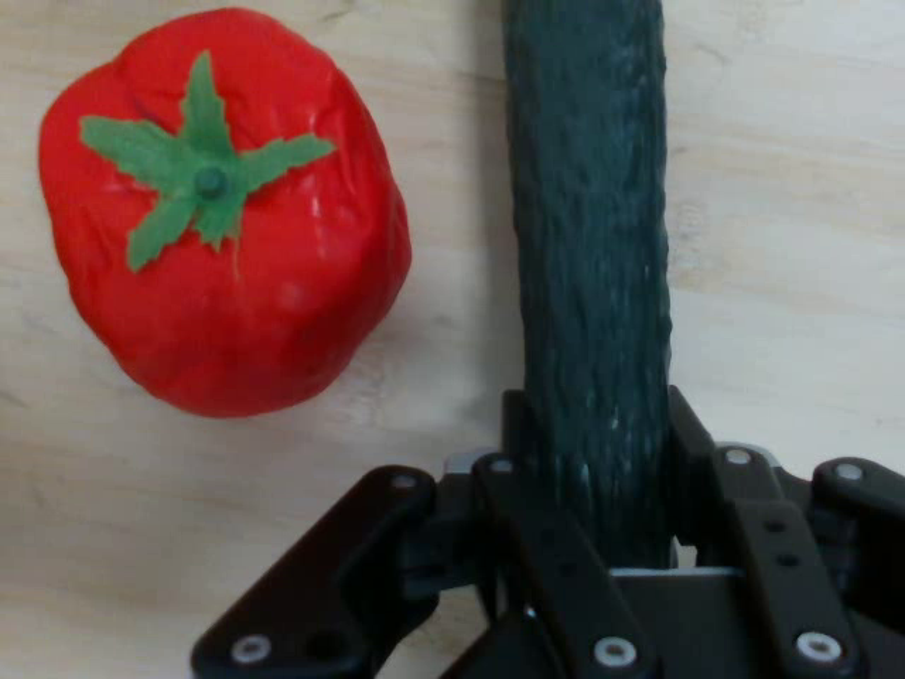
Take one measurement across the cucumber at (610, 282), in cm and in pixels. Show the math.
Real span ~ 3.0 cm
Edge pixels: (521, 286), (666, 280)
Span in the image = sqrt((666 - 521)**2 + (286 - 280)**2) = 145 px
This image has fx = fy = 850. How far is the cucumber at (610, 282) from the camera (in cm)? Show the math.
Depth = focal length * real span / span in the image = 850 * 3.0 / 145 = 17.6 cm
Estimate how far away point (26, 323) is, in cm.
21.5
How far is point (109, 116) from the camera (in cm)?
15.8
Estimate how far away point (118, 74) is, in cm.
16.1
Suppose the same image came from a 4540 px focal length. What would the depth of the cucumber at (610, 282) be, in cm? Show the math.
Depth = focal length * real span / span in the image = 4540 * 3.0 / 145 = 93.9 cm
